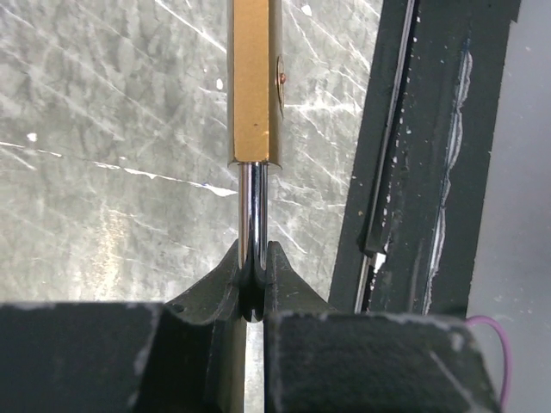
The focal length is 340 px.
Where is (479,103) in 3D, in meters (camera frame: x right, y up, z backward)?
(0.214, 0.110, -0.349)

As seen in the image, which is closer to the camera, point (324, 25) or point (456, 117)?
point (324, 25)

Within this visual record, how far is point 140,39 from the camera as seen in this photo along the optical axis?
25.8cm

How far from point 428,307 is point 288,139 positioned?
0.216m

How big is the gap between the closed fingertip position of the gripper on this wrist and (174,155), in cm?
15.1

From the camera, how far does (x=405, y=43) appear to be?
1.093 ft

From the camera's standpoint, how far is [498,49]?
1.167 feet

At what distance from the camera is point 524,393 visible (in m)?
0.376

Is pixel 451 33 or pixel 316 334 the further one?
pixel 451 33

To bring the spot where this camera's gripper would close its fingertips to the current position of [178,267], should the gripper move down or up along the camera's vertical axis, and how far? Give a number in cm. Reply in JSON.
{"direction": "down", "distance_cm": 2.9}

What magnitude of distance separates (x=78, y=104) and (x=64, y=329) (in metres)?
0.262

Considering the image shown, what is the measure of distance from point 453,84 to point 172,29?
0.274 metres

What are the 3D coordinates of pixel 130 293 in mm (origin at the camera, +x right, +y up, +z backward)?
(-111, -66, -259)

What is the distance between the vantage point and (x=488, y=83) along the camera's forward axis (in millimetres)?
352

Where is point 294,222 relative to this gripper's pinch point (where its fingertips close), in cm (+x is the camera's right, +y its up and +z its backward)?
(2.3, 0.6, -14.8)

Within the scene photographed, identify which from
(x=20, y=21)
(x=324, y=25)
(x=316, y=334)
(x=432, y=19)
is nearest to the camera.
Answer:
(x=316, y=334)

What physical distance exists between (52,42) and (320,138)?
0.219m

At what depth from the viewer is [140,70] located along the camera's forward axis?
0.847 ft

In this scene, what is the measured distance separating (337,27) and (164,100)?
0.169m

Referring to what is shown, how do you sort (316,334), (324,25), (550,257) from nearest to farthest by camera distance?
(316,334), (324,25), (550,257)

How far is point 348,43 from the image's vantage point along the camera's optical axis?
309mm

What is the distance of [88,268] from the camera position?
0.250m

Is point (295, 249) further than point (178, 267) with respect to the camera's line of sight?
Yes

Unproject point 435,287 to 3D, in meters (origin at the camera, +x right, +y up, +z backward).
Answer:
(0.162, -0.080, -0.337)

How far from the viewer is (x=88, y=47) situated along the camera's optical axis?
247mm

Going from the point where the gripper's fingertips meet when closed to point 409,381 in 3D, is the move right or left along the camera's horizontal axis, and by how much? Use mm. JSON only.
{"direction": "right", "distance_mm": 18}

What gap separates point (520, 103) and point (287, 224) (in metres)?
0.299
